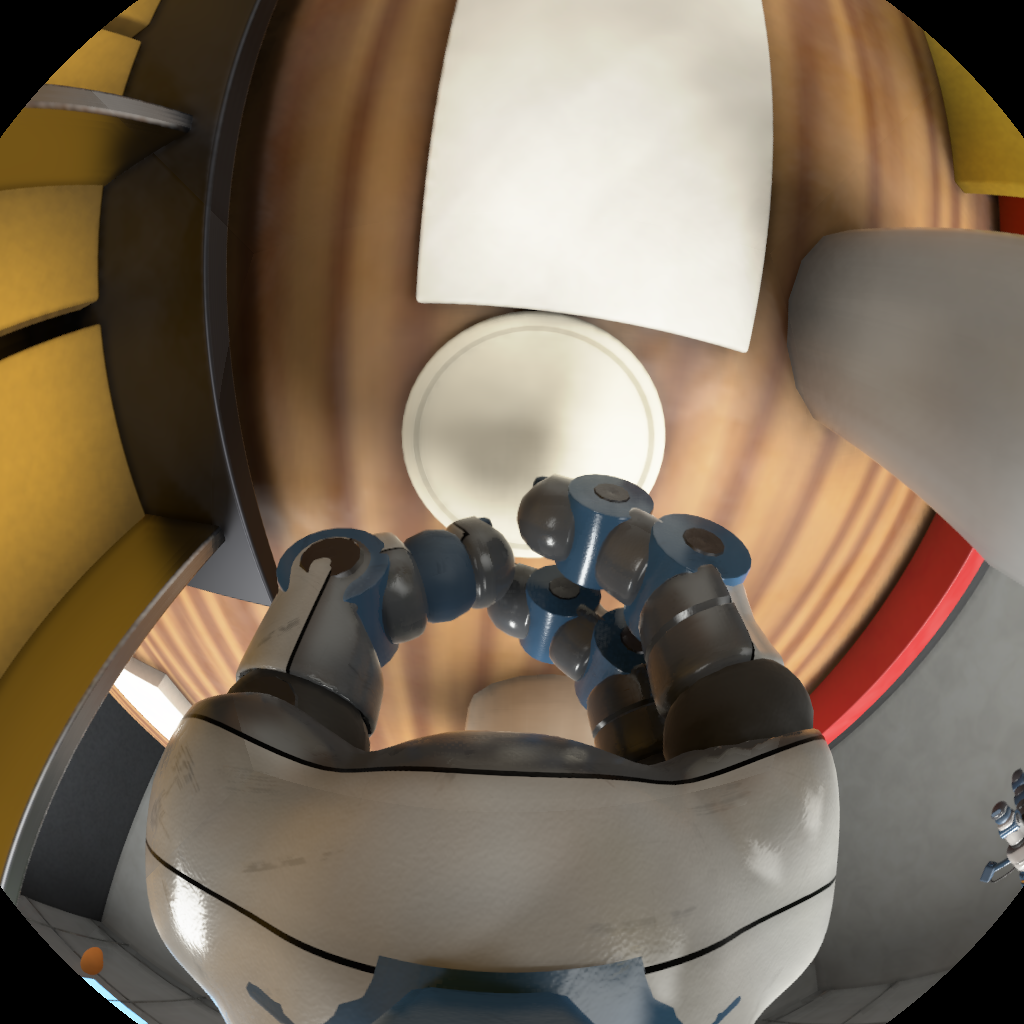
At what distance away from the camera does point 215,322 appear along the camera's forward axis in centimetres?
8.7

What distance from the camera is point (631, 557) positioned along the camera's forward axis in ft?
0.25

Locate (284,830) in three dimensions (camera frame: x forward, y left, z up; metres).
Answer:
(0.023, 0.022, -0.031)

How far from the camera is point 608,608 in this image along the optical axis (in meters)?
0.20

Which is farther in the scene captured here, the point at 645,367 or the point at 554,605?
the point at 645,367

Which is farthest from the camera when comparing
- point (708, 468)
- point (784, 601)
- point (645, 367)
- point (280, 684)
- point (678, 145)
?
point (784, 601)

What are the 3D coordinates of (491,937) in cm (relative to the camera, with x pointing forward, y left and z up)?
(1.5, 0.2, -3.1)

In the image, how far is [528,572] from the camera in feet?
0.36

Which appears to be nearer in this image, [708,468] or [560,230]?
[560,230]

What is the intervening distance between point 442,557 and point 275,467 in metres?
0.13

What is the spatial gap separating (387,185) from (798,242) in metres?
0.16

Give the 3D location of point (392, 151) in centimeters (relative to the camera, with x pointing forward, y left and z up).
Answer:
(9.0, 4.4, 13.1)

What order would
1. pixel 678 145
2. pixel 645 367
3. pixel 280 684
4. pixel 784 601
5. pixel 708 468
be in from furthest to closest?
pixel 784 601 > pixel 708 468 > pixel 645 367 > pixel 678 145 > pixel 280 684

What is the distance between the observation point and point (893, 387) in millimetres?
69

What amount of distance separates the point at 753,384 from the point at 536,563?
130 mm

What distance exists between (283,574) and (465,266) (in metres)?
0.10

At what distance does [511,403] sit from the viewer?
136 mm

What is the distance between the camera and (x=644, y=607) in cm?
7.0

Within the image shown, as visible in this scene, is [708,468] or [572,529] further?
[708,468]

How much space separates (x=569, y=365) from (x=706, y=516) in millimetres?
99

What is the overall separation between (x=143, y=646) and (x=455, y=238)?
51.3cm

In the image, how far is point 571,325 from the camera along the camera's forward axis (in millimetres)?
119

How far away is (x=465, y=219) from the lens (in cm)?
9.6
